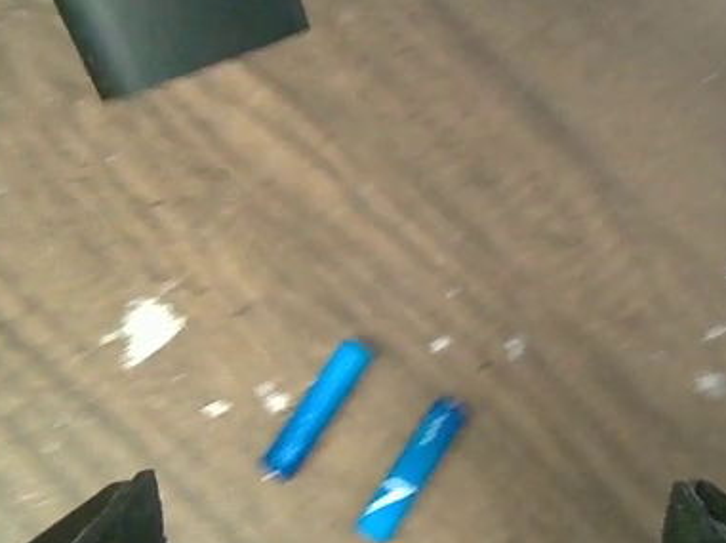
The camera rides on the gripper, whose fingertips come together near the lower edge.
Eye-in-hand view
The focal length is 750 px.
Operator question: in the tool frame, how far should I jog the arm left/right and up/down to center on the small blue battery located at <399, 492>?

Left 12 millimetres, down 74 millimetres.

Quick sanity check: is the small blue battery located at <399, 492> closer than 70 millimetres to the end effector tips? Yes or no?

No.

